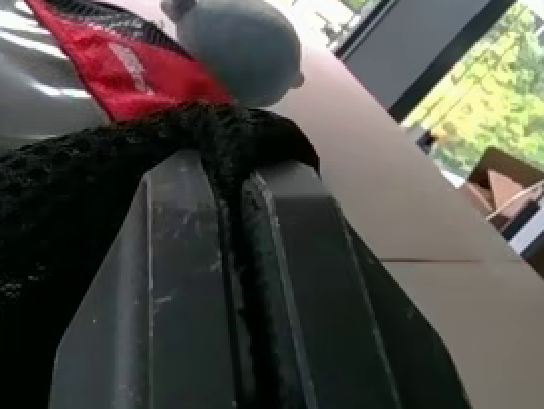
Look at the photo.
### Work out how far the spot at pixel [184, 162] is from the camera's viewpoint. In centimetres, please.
From the lens, the spot at pixel [184, 162] is about 9.4 centimetres away.

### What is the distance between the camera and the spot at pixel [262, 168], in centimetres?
The camera is separated from the spot at pixel [262, 168] by 9.4 centimetres.

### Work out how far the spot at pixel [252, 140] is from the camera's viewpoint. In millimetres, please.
Seen from the camera, the spot at pixel [252, 140] lies at a depth of 97 millimetres.

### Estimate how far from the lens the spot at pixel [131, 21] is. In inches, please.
The estimated depth of the spot at pixel [131, 21] from the camera is 19.0 inches.

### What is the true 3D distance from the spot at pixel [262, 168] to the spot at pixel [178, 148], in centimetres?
The segment joining the spot at pixel [262, 168] and the spot at pixel [178, 148] has a length of 1.3 centimetres.

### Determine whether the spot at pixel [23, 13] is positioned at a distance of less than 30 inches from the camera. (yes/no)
yes

